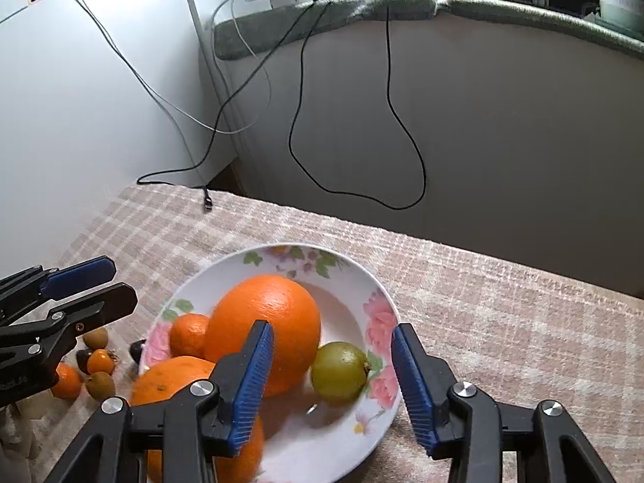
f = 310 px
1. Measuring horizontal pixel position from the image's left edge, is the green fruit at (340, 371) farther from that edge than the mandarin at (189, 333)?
yes
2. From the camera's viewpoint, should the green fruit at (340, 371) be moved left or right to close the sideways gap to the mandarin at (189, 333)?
left
